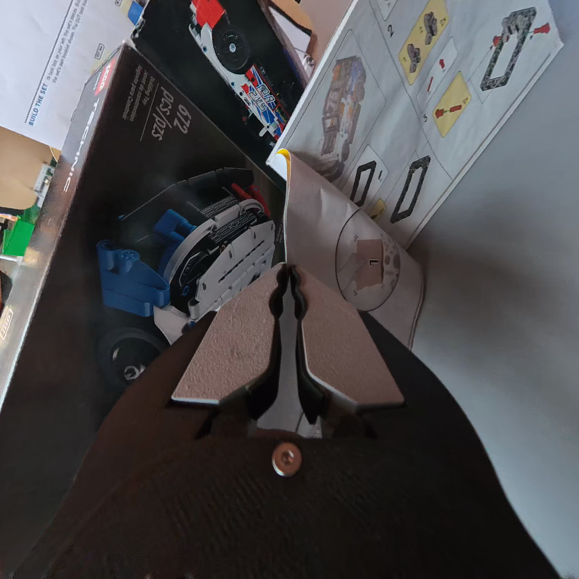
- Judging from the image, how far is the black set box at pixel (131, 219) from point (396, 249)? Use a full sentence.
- The estimated distance from point (396, 249) to the black set box at pixel (131, 219) is 0.205 m.
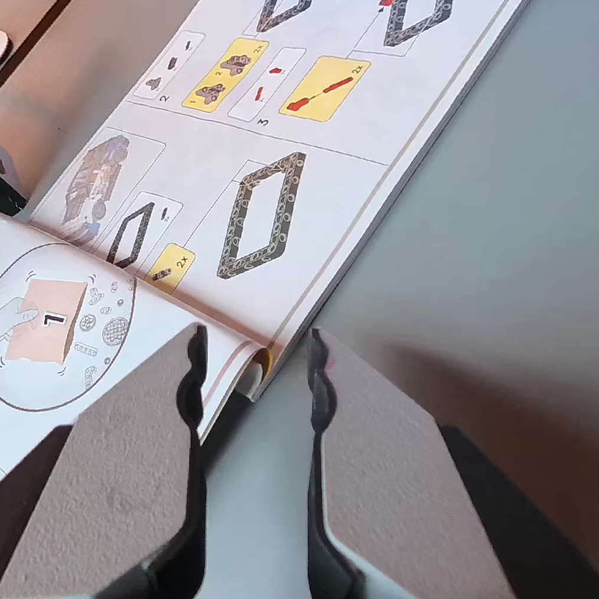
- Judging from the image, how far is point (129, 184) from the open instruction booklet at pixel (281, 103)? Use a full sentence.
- The estimated distance from the open instruction booklet at pixel (281, 103) to point (129, 184) is 0.092 m.
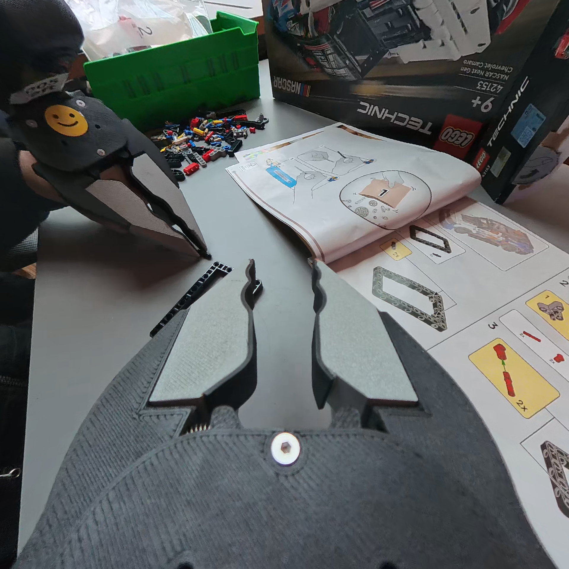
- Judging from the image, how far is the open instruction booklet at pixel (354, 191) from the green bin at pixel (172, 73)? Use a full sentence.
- The estimated distance from the green bin at pixel (172, 73) to the open instruction booklet at pixel (354, 191) is 0.388 m.
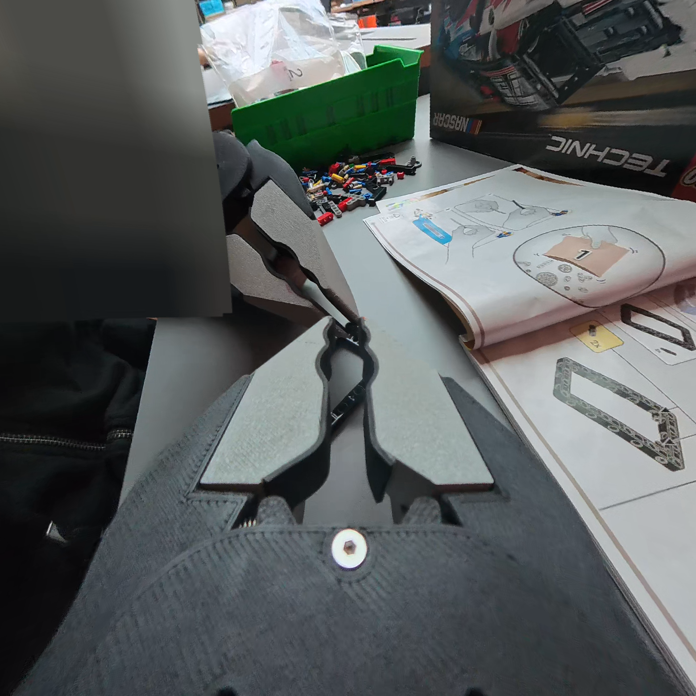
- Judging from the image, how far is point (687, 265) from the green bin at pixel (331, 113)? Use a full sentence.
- The estimated distance from the green bin at pixel (331, 113) to point (687, 265) is 0.452 m.
